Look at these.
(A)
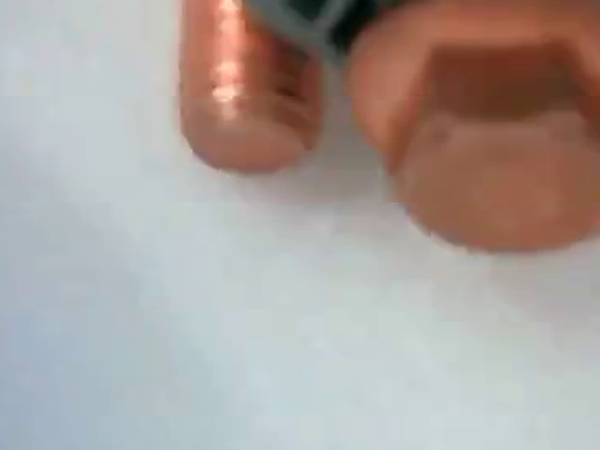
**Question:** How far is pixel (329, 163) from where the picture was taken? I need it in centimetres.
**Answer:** Around 14.9 cm.

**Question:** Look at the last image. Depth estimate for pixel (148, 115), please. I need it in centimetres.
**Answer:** Looks like 14.8 cm.

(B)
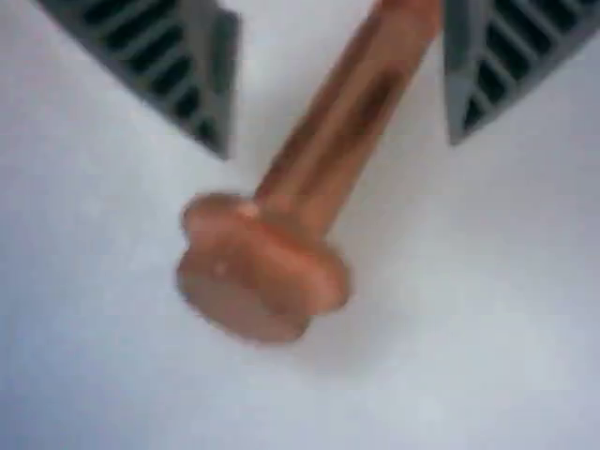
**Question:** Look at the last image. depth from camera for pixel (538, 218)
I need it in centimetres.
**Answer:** About 15.2 cm from the camera.

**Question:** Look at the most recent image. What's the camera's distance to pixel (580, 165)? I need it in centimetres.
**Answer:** The depth is 14.3 cm.

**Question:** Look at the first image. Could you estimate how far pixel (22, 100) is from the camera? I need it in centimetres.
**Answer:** I'd estimate 14.9 cm.

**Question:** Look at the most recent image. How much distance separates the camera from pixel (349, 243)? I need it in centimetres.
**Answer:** Pixel (349, 243) sits about 16.4 cm away.

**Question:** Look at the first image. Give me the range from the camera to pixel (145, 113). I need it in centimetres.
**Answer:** 14.8 cm.

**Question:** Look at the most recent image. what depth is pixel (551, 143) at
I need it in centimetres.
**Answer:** Roughly 14.2 cm.

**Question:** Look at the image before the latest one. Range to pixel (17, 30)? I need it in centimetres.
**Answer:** I'd estimate 14.3 cm.

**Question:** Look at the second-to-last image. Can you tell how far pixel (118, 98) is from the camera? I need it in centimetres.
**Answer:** That's 14.7 cm.

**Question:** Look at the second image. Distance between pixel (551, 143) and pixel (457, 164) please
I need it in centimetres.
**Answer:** About 3.0 cm.

